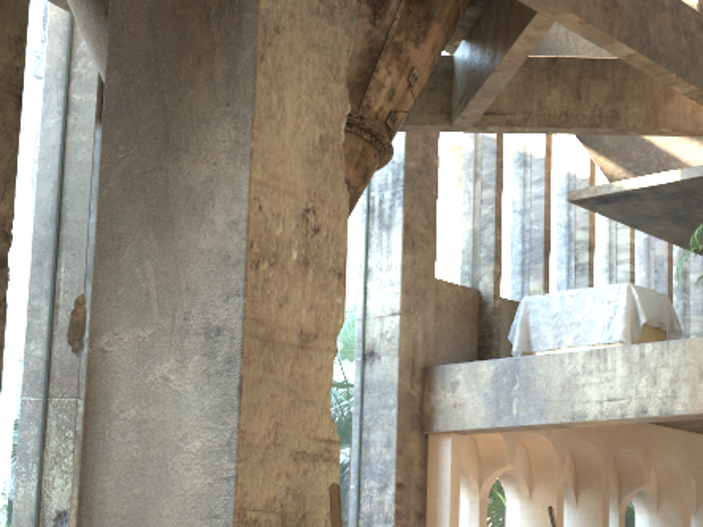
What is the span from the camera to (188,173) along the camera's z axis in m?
6.46

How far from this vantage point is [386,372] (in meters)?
14.7

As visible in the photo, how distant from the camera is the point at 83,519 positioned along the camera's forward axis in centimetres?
651

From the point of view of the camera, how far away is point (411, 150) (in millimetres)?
15218

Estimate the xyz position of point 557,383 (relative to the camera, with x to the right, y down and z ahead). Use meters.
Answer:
(2.04, 1.18, 13.63)

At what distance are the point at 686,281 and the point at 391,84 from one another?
10677mm

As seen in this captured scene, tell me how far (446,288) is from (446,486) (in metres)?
2.30

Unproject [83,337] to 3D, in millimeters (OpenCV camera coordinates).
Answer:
(-2282, 643, 12138)

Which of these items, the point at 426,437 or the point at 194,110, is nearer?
the point at 194,110

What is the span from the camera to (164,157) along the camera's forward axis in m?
6.60

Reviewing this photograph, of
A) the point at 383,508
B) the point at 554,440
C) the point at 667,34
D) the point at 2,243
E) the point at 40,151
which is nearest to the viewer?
the point at 2,243

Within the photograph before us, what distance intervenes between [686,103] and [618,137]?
3838mm

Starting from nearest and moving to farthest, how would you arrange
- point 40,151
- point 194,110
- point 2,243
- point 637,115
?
point 194,110 → point 2,243 → point 637,115 → point 40,151

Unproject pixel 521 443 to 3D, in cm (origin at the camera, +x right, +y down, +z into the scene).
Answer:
(198, 210, 1610)

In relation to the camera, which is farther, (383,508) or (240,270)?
(383,508)

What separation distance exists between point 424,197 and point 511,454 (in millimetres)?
2995

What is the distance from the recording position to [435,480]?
1461 centimetres

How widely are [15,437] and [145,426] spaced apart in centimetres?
3859

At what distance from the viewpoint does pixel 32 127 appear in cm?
4769

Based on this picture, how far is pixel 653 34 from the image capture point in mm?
10700

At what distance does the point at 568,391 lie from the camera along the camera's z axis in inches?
532

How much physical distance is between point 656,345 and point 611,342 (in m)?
1.13

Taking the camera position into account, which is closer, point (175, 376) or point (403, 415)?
point (175, 376)
